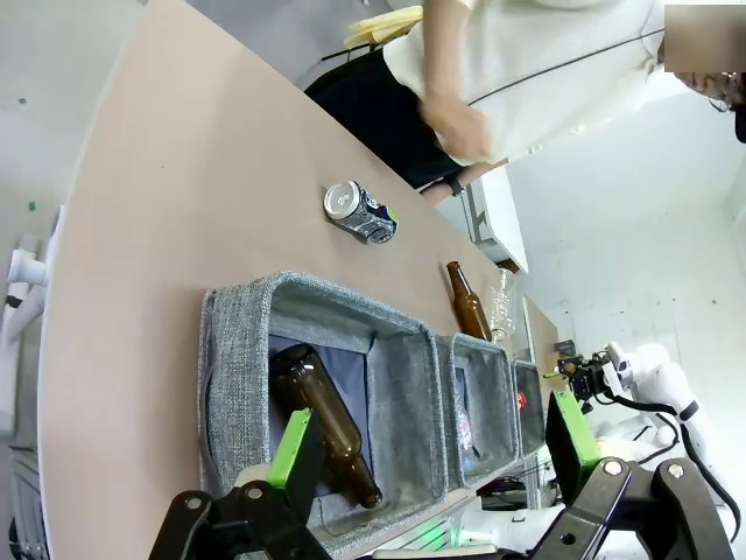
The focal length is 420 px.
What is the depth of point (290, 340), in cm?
41.3
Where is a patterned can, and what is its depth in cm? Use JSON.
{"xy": [351, 207], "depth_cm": 50.1}
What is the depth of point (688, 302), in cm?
286.8
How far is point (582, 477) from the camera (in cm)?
9.8
